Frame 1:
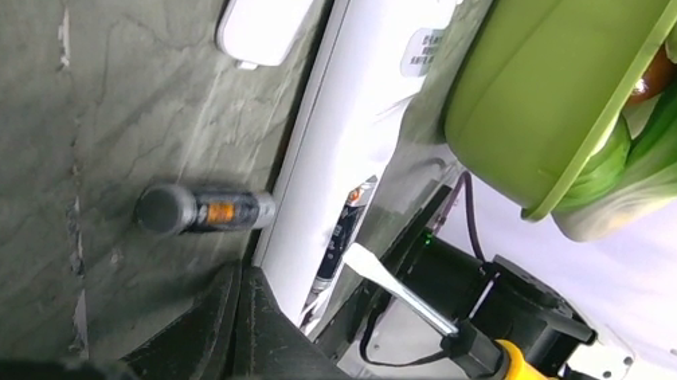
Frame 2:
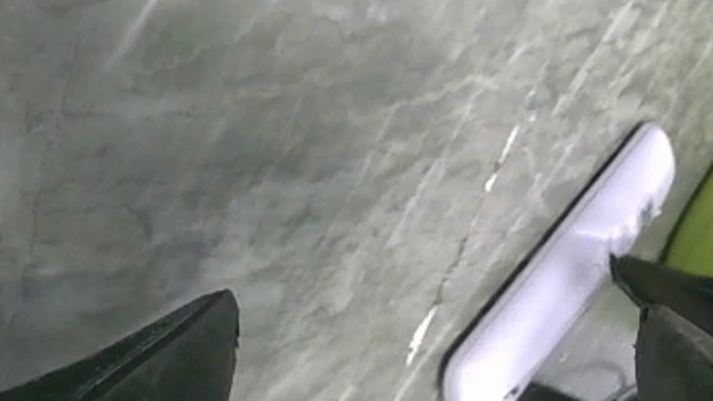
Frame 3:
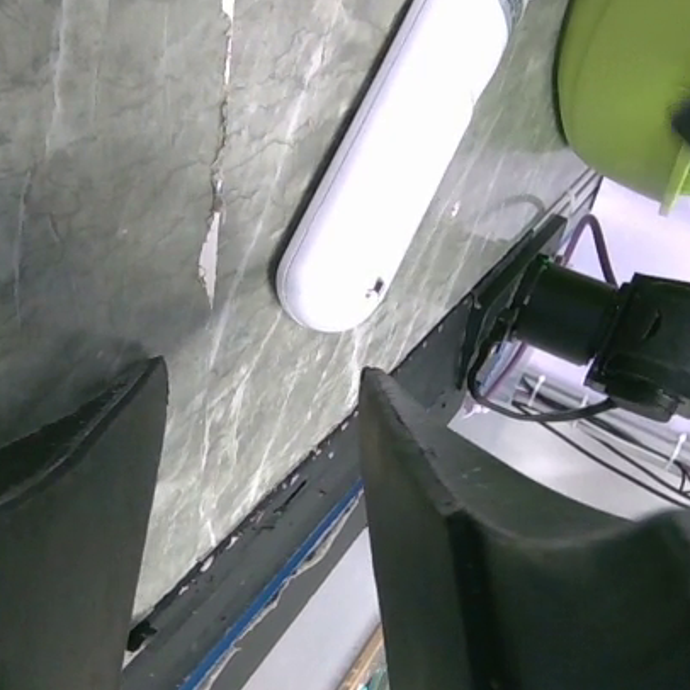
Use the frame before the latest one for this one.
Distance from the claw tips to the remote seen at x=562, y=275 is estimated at 15.8 centimetres.
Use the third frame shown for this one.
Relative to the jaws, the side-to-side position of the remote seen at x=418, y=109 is 4.0 centimetres to the right.
